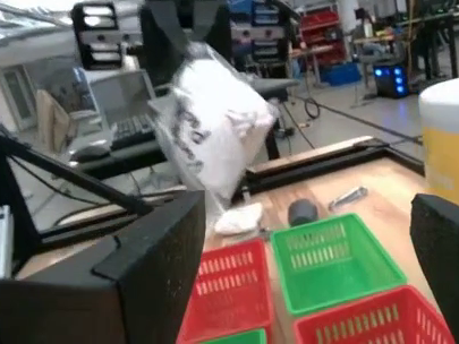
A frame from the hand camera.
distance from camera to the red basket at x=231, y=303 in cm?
about 44.0 cm
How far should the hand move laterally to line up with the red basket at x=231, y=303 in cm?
left by 6.1 cm
